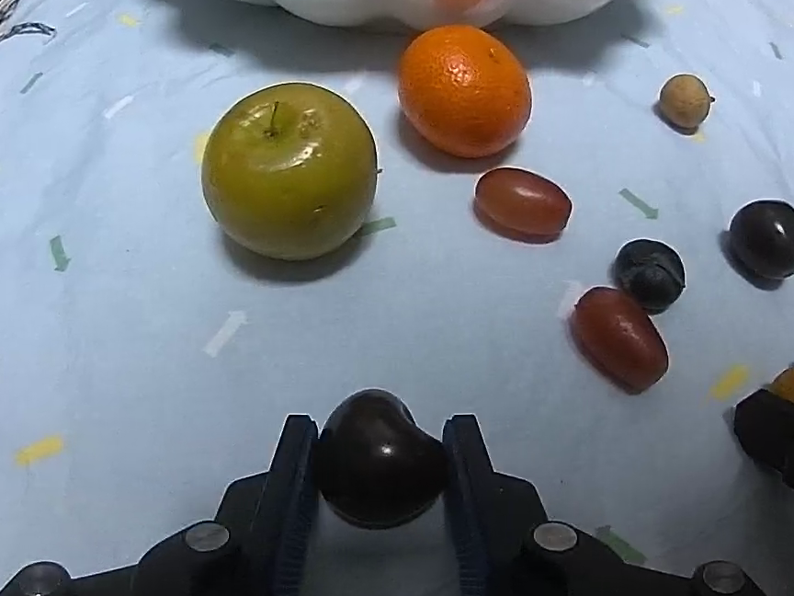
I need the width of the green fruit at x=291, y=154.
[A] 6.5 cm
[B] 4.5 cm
[B] 4.5 cm
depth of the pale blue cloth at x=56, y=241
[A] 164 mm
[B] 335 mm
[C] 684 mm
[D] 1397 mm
[A] 164 mm
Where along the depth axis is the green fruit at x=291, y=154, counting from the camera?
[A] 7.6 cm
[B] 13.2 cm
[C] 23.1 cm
[B] 13.2 cm
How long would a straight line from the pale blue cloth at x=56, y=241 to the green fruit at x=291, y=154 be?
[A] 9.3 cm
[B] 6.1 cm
[A] 9.3 cm
